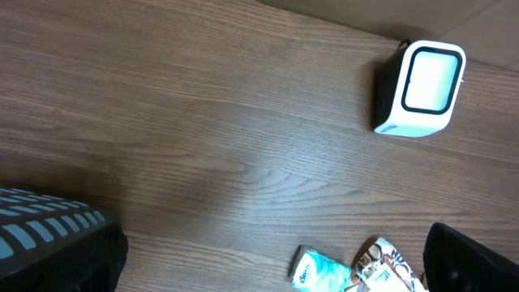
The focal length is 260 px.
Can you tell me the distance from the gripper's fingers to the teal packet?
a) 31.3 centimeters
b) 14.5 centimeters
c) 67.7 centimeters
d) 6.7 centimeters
a) 31.3 centimeters
